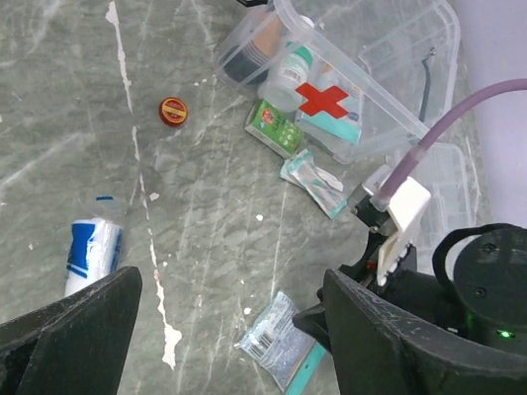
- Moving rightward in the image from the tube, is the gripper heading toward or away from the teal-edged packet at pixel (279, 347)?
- away from
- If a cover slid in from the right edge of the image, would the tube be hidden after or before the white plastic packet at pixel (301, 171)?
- before
